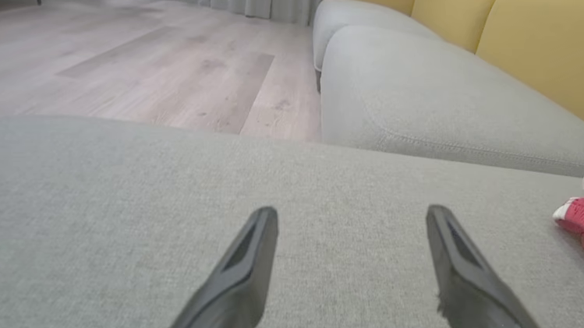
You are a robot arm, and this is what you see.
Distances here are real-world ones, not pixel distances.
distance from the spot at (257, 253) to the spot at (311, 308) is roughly 0.126 m
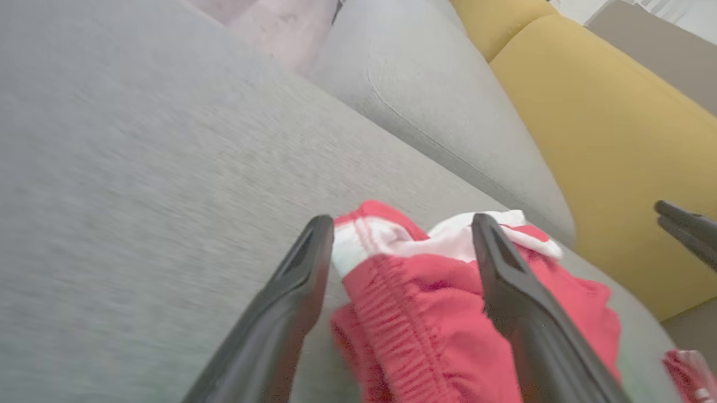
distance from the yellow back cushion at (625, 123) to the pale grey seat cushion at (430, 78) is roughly 0.523 m
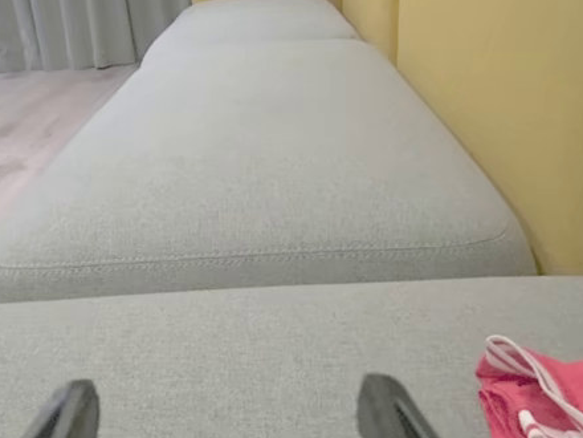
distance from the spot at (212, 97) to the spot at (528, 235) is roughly 0.528 m
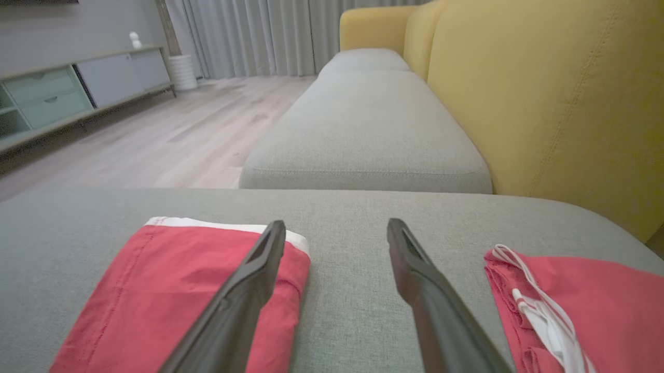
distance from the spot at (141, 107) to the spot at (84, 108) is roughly 0.691 m
